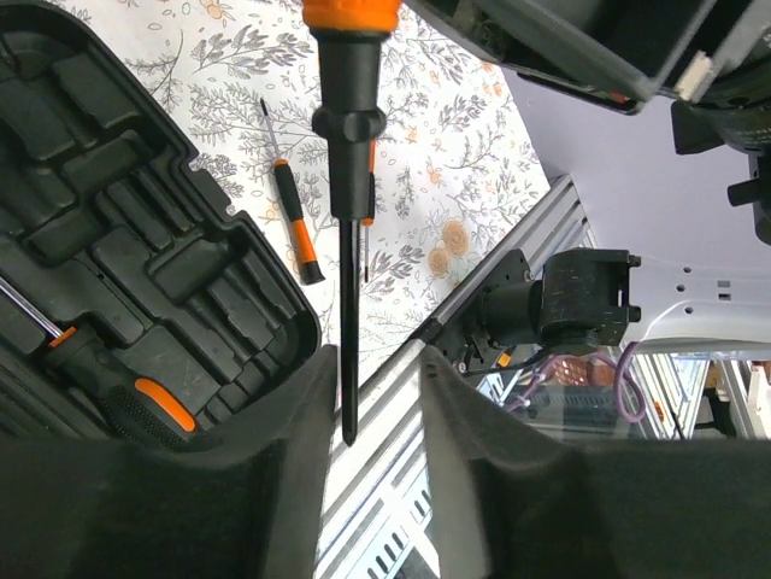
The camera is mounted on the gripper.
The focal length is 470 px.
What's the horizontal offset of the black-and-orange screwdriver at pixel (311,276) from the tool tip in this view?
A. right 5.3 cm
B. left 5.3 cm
B
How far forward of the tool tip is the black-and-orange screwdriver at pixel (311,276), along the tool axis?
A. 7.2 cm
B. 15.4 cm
B
